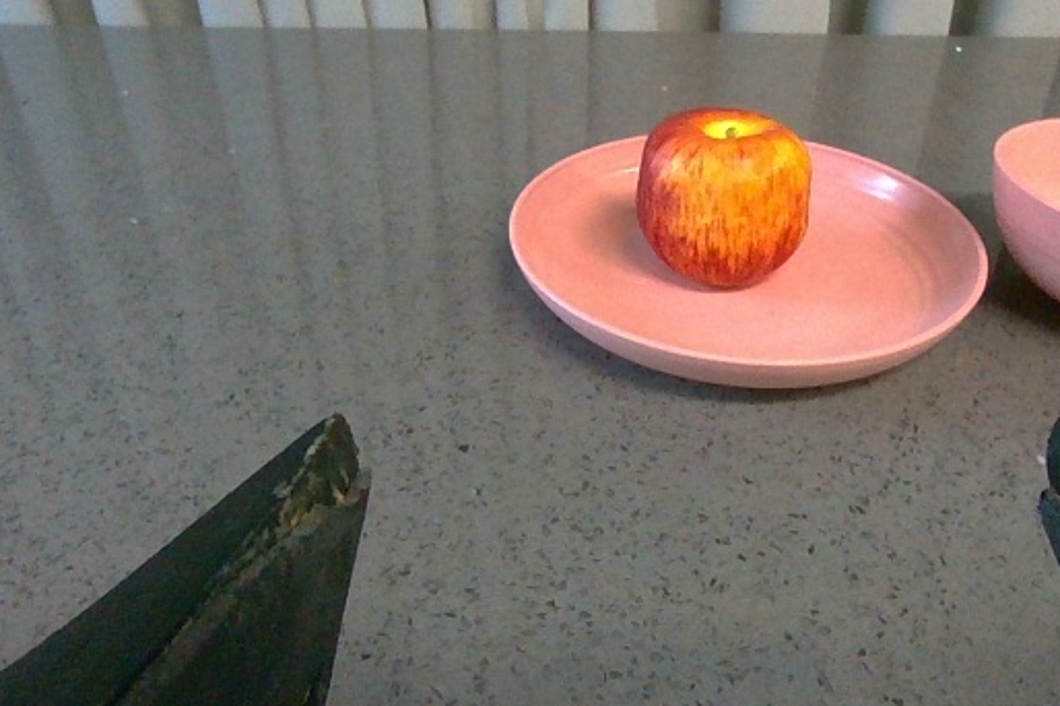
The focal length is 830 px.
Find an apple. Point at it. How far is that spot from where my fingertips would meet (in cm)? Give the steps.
Where the fingertips would meet: at (686, 427), depth: about 10.2 cm
Apple: at (724, 195), depth: about 30.6 cm
Ahead = object depth - fingertip depth = 30.6 - 10.2 = 20.4 cm
Right of the fingertips: about 3.2 cm
Down from the fingertips: about -4.3 cm
Distance = sqrt(ahead^2 + right^2 + down^2) = sqrt(20.4^2 + 3.2^2 + (-4.3)^2) = 21.1 cm
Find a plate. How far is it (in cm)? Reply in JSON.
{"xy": [885, 304], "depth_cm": 32.9}
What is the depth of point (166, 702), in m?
0.06
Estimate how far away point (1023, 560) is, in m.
0.23
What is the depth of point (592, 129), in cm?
51.7
